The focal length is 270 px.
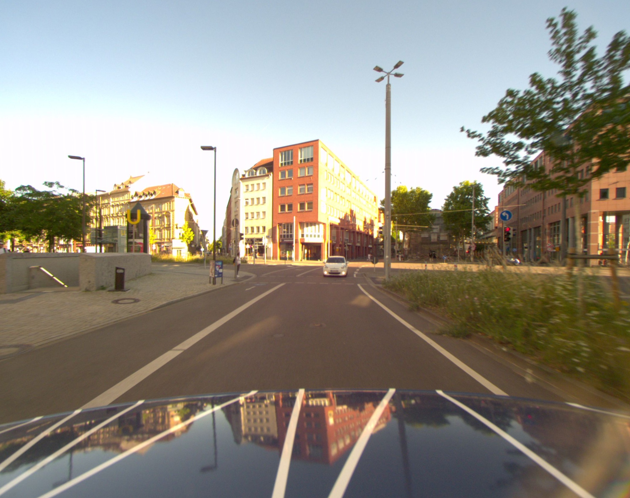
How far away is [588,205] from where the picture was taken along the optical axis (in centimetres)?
3528

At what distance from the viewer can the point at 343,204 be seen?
204 feet

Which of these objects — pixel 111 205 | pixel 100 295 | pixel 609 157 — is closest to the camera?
pixel 609 157

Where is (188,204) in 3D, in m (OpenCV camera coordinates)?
(-32.41, -11.29, 67.08)

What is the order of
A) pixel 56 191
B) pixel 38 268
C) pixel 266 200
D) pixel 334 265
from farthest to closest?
pixel 266 200 → pixel 56 191 → pixel 334 265 → pixel 38 268

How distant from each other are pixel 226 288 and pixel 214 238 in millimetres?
2623

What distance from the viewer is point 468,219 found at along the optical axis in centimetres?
5707

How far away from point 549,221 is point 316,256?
41329 millimetres

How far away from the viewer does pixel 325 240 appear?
52748mm

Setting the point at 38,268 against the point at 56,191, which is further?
the point at 56,191

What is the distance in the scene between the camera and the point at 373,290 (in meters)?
11.4

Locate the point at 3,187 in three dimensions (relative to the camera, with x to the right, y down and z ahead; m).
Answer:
(-30.74, -6.02, 24.98)

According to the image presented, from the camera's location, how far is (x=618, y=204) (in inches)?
1330

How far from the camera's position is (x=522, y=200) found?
204 ft

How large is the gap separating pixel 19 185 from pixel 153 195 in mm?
55205

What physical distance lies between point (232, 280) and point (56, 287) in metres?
8.34

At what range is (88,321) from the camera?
6581 mm

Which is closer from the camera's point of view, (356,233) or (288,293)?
(288,293)

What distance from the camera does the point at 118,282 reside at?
9.57m

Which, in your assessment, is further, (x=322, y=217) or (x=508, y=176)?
(x=322, y=217)

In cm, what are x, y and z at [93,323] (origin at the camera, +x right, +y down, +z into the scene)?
(-565, 189, 647)

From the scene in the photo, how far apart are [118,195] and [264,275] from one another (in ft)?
256

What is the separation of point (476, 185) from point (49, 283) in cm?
6842
